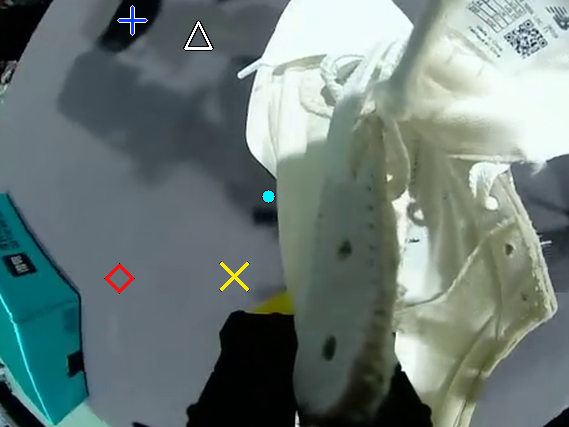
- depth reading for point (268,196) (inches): 10.0
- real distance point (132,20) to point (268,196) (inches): 13.9
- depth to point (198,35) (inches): 10.1
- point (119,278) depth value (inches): 11.4
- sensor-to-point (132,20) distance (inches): 10.7
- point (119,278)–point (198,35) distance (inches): 12.6
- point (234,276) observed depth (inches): 10.4
